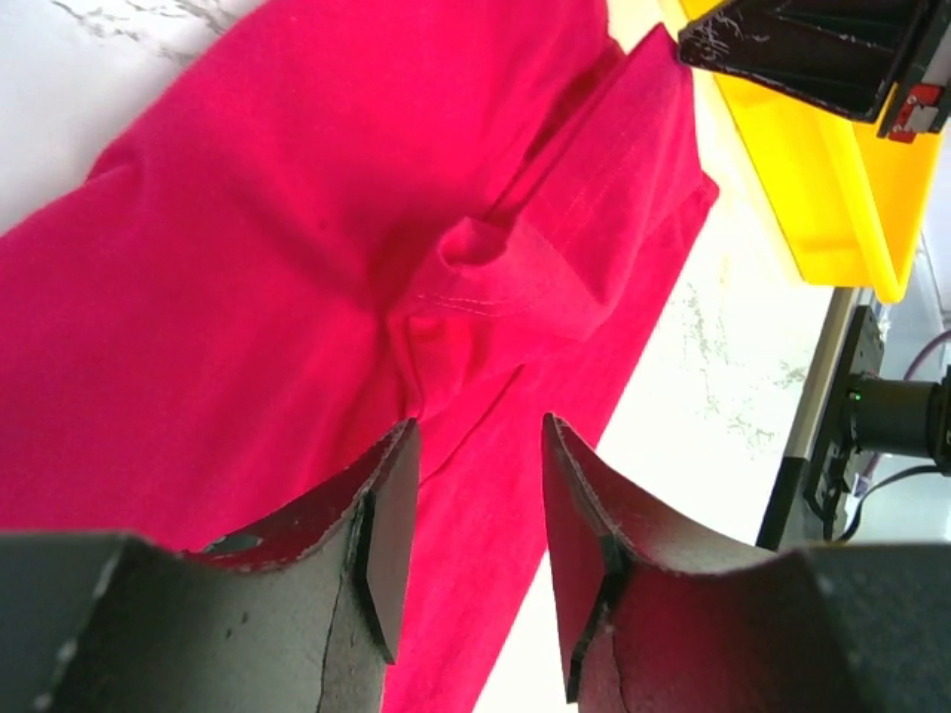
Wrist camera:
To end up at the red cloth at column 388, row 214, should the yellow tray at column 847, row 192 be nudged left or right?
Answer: Left
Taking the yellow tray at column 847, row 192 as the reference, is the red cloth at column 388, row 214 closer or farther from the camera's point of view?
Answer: Closer
